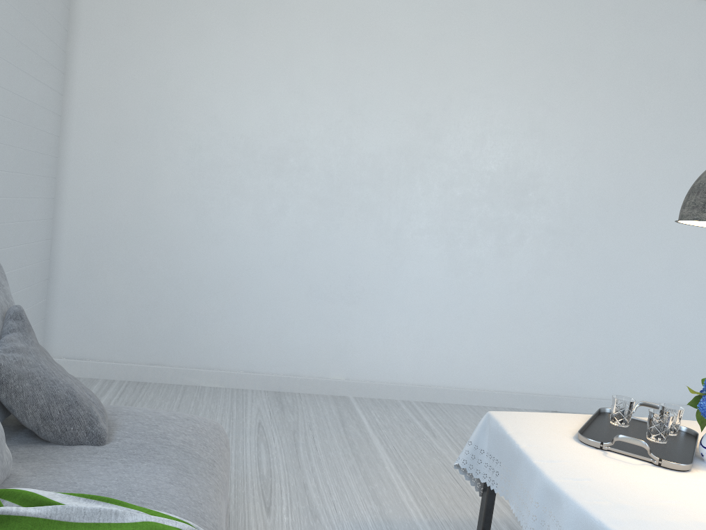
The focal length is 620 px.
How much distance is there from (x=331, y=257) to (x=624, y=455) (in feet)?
9.79

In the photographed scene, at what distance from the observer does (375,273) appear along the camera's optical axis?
4.97 m

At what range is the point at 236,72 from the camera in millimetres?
4628

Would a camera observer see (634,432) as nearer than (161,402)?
Yes

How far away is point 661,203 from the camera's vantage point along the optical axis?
537cm

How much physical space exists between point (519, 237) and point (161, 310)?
2950 mm

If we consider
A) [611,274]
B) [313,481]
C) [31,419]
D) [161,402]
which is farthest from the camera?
[611,274]

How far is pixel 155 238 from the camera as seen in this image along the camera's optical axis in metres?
4.64

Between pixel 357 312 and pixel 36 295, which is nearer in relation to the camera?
pixel 36 295

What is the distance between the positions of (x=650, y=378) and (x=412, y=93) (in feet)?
10.8

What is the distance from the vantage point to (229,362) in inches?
190

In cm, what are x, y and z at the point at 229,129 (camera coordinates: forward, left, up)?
(466, 93, 102)

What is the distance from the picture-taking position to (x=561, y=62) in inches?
200

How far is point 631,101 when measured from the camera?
5.22m

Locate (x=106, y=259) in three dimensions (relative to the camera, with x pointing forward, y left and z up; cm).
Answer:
(459, 184, 4)

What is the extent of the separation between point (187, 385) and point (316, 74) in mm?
2592

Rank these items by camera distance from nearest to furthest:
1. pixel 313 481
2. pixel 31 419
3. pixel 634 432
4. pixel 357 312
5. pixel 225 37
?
1. pixel 31 419
2. pixel 634 432
3. pixel 313 481
4. pixel 225 37
5. pixel 357 312

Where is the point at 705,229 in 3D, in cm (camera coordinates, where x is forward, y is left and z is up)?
(547, -312, 31)

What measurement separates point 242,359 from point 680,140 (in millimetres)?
4149

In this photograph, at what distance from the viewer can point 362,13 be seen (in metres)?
4.75

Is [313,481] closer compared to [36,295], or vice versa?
[313,481]

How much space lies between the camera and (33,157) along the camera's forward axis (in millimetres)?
3942

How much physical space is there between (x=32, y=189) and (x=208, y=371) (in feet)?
5.91
